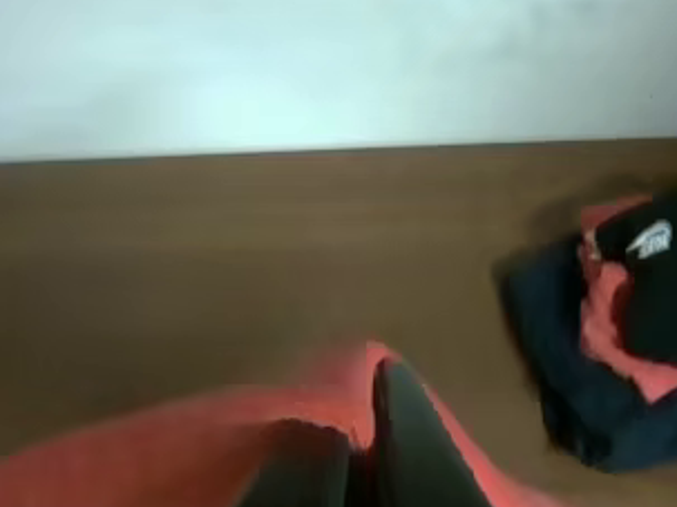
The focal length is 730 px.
(1) depth from camera for the spot at pixel (673, 99)
(Unit: m)
Solution: Around 0.797 m
(2) Is distance camera to the spot at pixel (309, 126) smaller than 2 m? Yes or no?
Solution: Yes
(3) The spot at pixel (492, 41) from the spot at pixel (541, 170), distance in m?
Solution: Around 0.171 m
(4) So how far is the spot at pixel (61, 316) from the spot at pixel (119, 316) in m?
Solution: Around 0.064 m
(5) What is the distance between the camera and the spot at pixel (541, 170) in m?
Solution: Around 0.834 m
(6) Q: distance between the spot at pixel (673, 99) and the spot at pixel (309, 126) in m?
Solution: Around 0.418 m
(7) I need to know if the spot at pixel (617, 48) is closer than 2 m to the camera. Yes or no?
Solution: Yes
